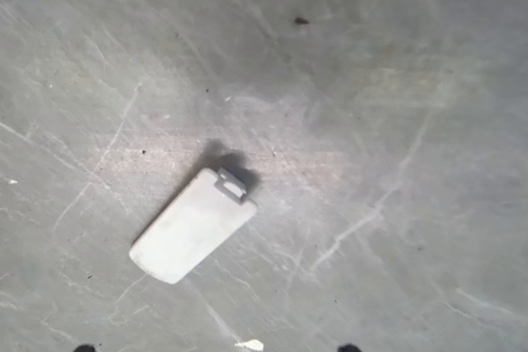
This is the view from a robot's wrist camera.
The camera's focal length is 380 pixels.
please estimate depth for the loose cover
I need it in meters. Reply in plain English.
Roughly 0.144m from the viewpoint.
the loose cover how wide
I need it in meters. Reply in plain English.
Somewhere near 0.026m.
